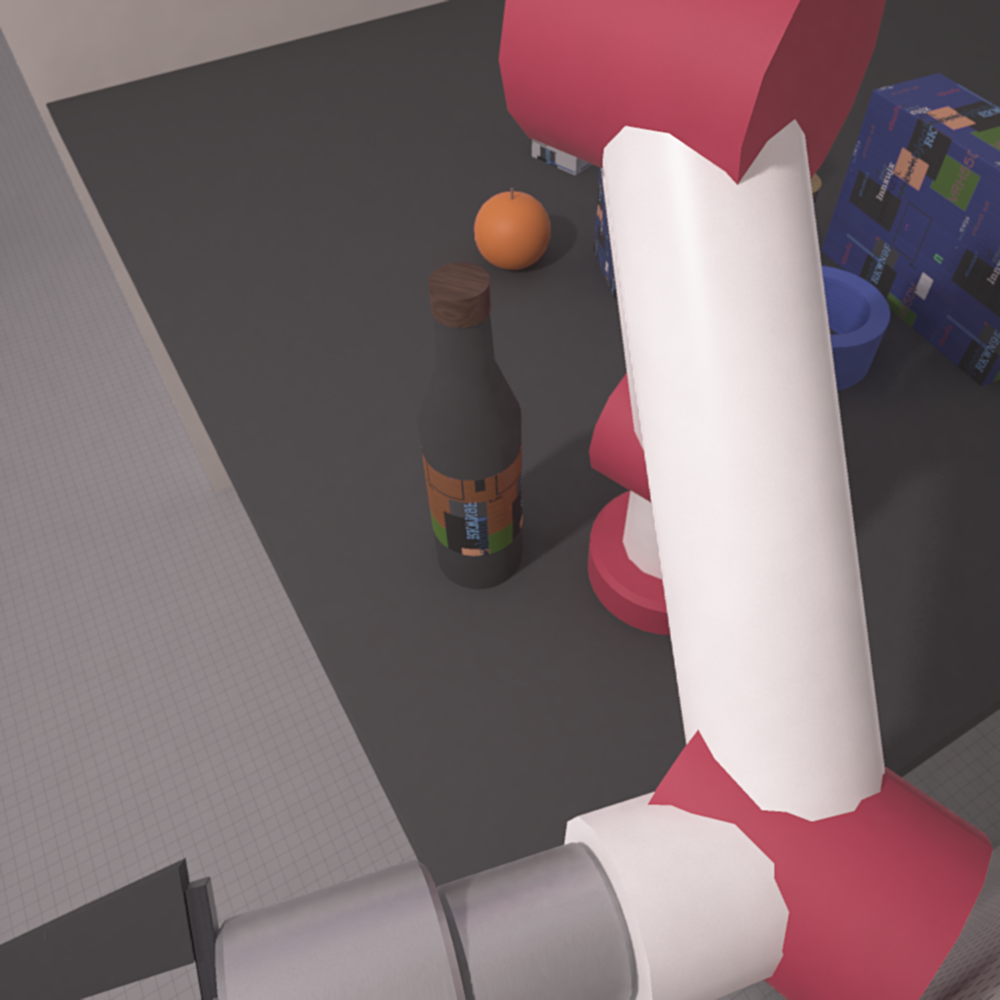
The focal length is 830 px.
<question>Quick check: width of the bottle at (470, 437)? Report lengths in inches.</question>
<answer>2.3 inches.</answer>
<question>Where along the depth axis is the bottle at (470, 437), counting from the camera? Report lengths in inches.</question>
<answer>17.9 inches.</answer>
